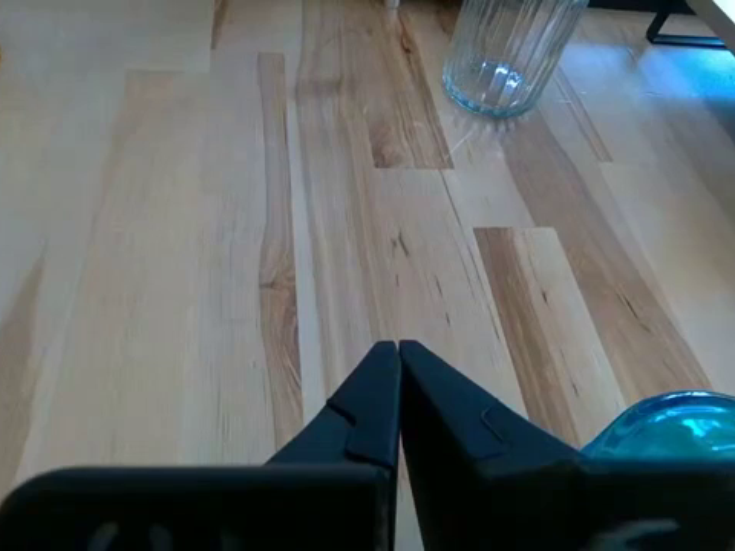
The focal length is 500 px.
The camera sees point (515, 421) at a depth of 0.07 m.
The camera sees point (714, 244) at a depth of 0.27 m.
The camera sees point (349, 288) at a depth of 0.22 m.
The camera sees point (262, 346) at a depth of 0.20 m.
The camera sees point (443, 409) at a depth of 0.07 m.
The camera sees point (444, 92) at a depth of 0.31 m.
